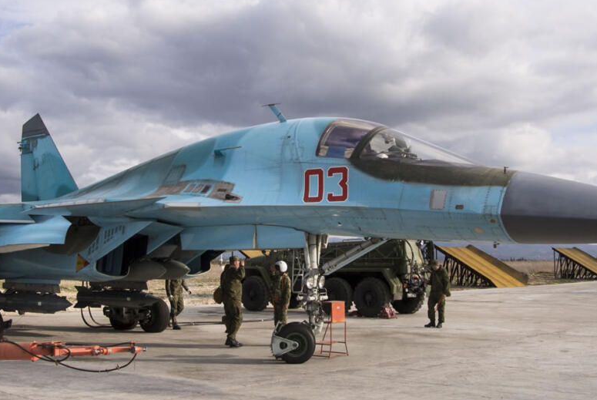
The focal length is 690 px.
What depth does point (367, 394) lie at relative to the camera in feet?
20.6

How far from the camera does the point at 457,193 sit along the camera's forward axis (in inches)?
283

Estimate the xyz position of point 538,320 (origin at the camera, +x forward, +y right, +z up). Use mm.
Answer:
(13974, 4824, -2404)

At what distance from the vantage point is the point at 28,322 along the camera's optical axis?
1459 cm

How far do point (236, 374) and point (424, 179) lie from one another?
2.95 m

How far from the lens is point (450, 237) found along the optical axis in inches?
297

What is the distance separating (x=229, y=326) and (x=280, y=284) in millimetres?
1290

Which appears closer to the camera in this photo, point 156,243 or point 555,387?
point 555,387

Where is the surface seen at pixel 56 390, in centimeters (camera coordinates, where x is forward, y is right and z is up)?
(647, -225, -177)

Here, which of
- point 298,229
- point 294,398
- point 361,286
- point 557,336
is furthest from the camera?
point 361,286

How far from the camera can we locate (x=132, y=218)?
9548 millimetres

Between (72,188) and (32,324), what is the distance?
3171mm

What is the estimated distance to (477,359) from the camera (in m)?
8.55

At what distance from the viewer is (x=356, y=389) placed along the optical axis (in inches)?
256

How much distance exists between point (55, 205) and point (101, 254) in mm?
1192

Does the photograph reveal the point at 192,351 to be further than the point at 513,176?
Yes

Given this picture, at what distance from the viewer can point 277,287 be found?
9110 millimetres

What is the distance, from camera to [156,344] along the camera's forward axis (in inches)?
408

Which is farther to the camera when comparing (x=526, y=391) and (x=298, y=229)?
(x=298, y=229)

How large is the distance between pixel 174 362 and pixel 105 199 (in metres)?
2.60

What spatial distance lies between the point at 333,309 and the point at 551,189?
3.14 meters

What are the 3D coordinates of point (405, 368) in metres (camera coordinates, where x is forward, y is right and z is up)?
(7.80, 1.20, -1.88)

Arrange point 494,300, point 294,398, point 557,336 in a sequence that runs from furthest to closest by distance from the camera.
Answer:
point 494,300 → point 557,336 → point 294,398
